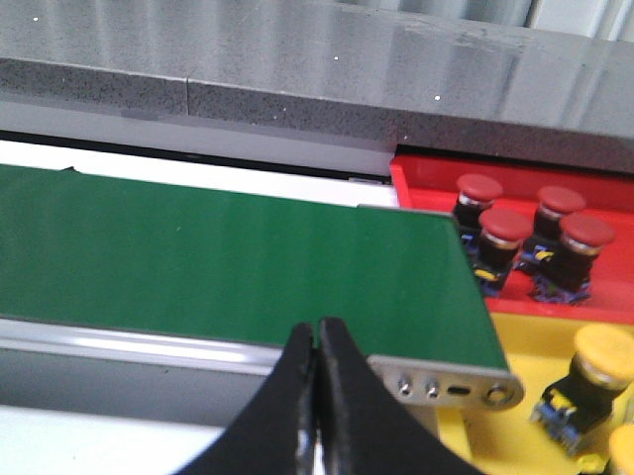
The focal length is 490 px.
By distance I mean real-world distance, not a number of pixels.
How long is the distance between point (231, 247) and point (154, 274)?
0.167ft

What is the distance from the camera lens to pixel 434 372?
244 mm

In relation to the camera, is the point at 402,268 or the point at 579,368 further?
the point at 402,268

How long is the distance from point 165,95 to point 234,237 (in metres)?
0.245

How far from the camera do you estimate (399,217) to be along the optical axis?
1.195 feet

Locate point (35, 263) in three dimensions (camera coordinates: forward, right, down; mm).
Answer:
(278, -158, 21)

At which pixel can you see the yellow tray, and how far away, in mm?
(520, 332), 349 mm

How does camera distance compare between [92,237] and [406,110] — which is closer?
[92,237]

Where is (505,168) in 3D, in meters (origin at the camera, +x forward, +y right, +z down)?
(0.533, 0.209, -0.062)

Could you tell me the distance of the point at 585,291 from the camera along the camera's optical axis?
1.261ft

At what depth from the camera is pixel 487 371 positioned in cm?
24.5

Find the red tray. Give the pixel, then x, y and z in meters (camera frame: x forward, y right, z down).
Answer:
(422, 188), at (0.549, 0.122, -0.042)

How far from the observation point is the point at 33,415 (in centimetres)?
27.8

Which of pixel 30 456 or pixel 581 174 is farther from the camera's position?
pixel 581 174

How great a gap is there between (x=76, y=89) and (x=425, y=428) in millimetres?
523

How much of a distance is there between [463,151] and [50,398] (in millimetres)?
436

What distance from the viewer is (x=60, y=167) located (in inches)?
20.15

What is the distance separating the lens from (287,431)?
0.070 meters

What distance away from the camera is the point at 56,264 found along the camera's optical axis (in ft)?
0.920
